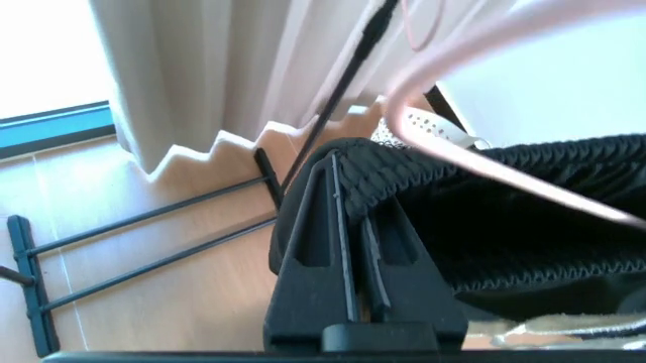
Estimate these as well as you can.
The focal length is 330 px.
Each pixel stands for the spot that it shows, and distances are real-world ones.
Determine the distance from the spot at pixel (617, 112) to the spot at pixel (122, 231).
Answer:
approximately 1.811 metres
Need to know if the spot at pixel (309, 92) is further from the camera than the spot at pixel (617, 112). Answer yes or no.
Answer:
no
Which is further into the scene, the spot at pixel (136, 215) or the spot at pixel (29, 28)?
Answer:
the spot at pixel (136, 215)
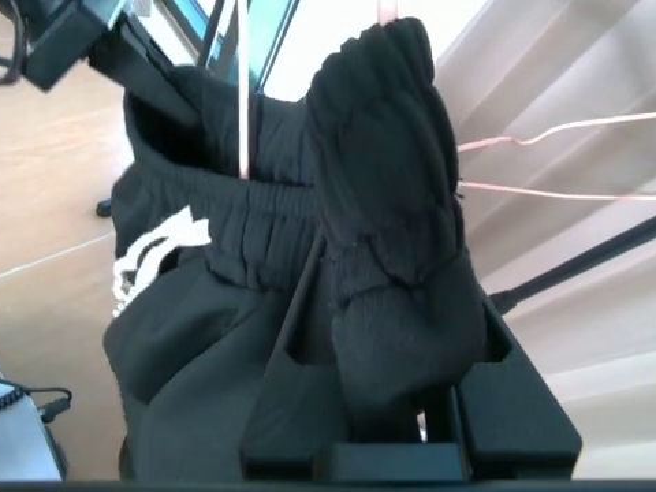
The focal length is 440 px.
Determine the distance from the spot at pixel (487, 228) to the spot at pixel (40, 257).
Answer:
approximately 1.078 metres
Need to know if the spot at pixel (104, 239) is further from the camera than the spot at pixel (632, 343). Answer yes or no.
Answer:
yes
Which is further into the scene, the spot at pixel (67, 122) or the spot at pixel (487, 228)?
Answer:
the spot at pixel (67, 122)
